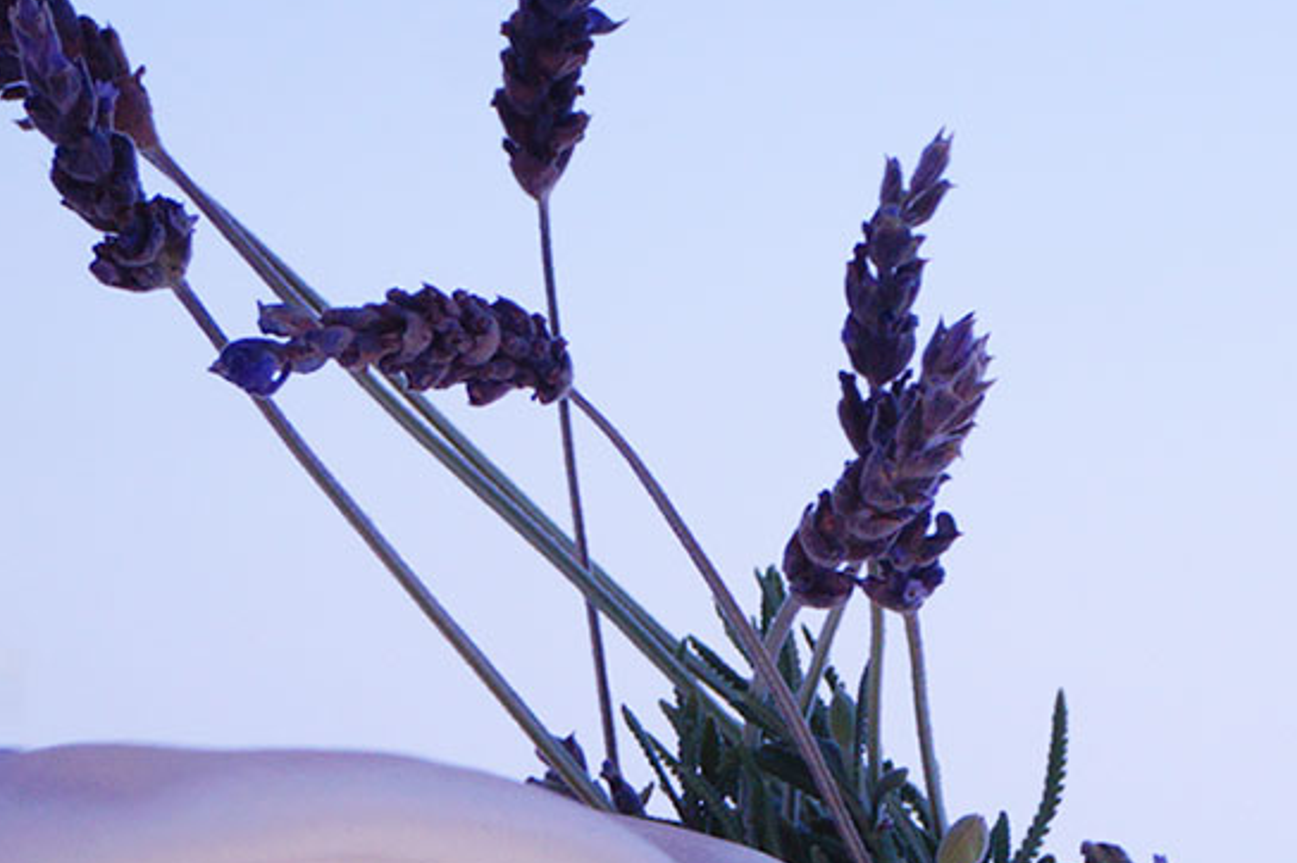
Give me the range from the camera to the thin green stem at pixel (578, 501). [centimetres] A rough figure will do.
Looks like 42 centimetres.
